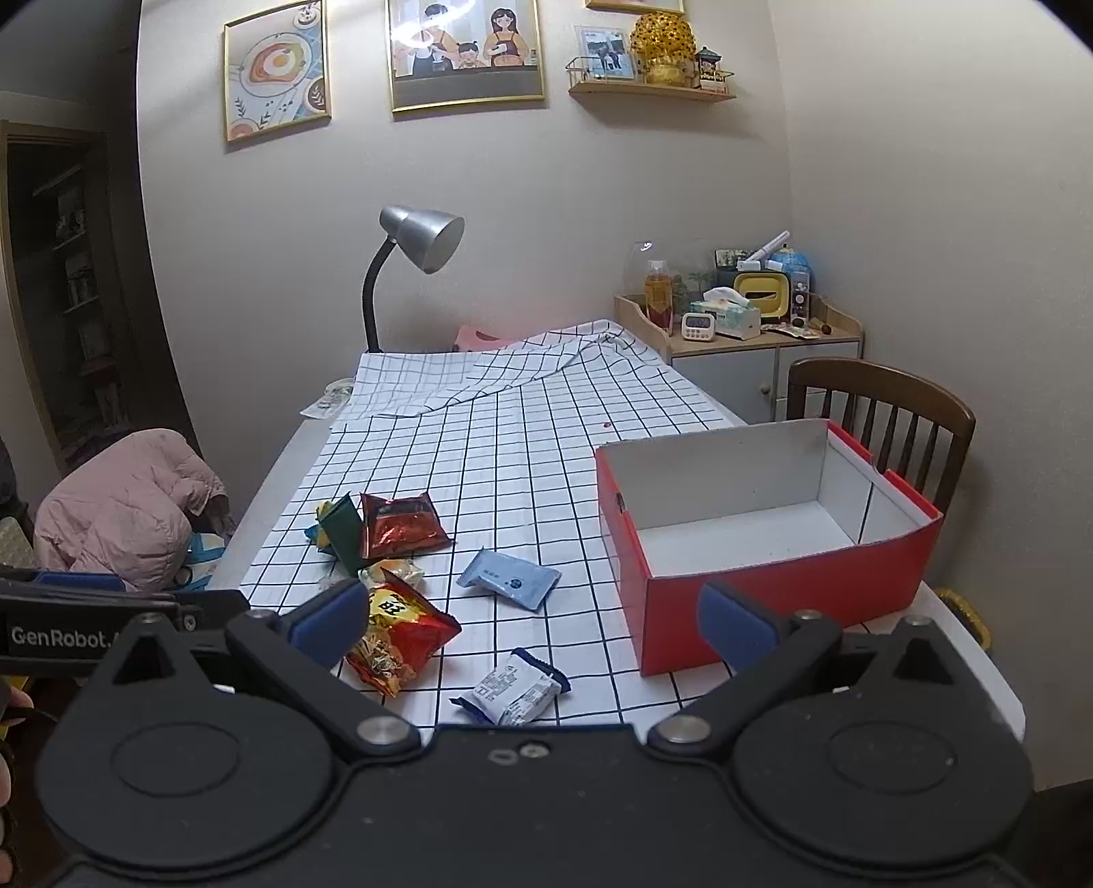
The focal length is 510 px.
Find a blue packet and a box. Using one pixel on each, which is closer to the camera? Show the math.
Blue packet: at (521, 580), depth: about 48.7 cm
Box: at (787, 513), depth: about 55.1 cm
Compare the depths: 48.7 < 55.1
Closer to the camera: blue packet
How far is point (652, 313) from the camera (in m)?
1.17
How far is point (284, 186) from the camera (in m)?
1.04
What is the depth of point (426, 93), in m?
1.00
